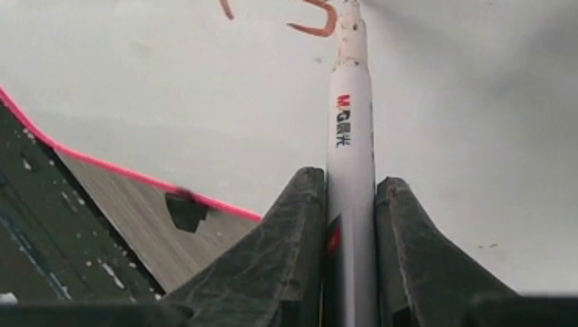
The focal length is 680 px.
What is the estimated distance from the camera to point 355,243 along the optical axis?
11.7cm

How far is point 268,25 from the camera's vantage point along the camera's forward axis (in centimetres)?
21.2

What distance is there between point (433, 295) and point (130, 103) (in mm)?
259

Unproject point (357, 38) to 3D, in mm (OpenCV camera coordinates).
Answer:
(17, -30, 161)

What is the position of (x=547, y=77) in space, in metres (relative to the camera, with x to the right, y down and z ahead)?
(0.069, -0.023, 0.173)

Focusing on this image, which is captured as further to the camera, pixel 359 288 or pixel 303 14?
pixel 303 14

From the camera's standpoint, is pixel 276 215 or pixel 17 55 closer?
pixel 276 215

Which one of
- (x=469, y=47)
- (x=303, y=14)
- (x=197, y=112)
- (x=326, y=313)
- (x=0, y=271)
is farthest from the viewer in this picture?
(x=0, y=271)

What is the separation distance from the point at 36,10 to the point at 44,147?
20.5 cm

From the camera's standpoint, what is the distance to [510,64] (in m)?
0.18

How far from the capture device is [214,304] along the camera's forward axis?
3.18 inches

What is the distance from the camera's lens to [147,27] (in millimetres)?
251

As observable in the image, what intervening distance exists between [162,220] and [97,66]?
0.16m

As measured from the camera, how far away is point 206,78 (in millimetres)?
263

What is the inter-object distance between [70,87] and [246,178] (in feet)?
0.31

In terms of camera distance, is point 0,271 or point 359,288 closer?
point 359,288

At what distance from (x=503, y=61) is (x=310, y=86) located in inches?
3.00

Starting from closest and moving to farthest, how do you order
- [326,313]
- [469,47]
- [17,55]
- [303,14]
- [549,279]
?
[326,313], [469,47], [303,14], [549,279], [17,55]

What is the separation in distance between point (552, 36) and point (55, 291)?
41.0 centimetres

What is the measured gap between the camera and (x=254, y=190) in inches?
13.48

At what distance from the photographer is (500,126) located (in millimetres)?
201

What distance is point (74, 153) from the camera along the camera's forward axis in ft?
1.36

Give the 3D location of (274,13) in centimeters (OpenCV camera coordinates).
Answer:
(-0.4, -4.6, 20.5)
